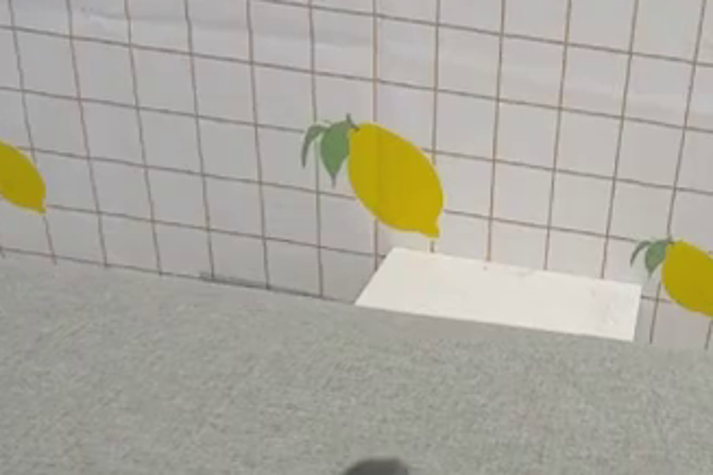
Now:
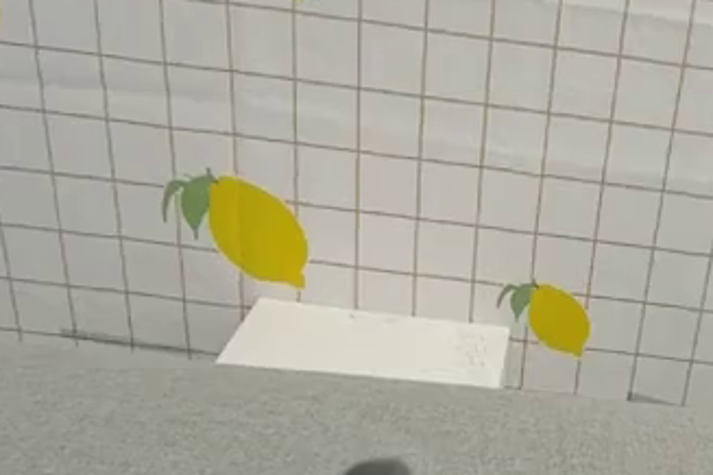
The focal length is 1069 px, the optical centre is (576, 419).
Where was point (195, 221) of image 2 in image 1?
[333, 167]
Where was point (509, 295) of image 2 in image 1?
[643, 251]
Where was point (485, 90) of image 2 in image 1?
[629, 37]
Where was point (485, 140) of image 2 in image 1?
[627, 90]
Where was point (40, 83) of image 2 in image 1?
[186, 25]
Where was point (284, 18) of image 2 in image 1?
out of view
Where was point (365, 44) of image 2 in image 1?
out of view
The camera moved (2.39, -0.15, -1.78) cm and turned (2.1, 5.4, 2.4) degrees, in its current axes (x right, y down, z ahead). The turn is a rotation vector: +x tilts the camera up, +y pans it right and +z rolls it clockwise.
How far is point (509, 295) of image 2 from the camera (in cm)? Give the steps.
Same point in image 1: (643, 251)
Lens distortion: small
Corrected for the turn = (643, 251) rotated by (-2.1, -5.4, -2.4) degrees = (536, 291)
Parallax in x = 536 − 509 = 27 px
Pixels from centre = 536 − 576 = -40 px
Depth = (focal length × move right − pixels from centre × move ahead) ÷ parallax = (1069 × 2.39 − (-40) × (-1.78)) ÷ 27 = (2554.91 − 71.2) ÷ 27 = 2483.71 ÷ 27 = 92.0 cm
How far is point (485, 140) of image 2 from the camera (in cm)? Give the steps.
Same point in image 1: (627, 90)
Lens distortion: small
Corrected for the turn = (627, 90) rotated by (-2.1, -5.4, -2.4) degrees = (513, 133)
Parallax in x = 513 − 485 = 28 px
Pixels from centre = 513 − 576 = -63 px
Depth = (focal length × move right − pixels from centre × move ahead) ÷ parallax = (1069 × 2.39 − (-63) × (-1.78)) ÷ 28 = (2554.91 − 112.14) ÷ 28 = 2442.77 ÷ 28 = 87.2 cm
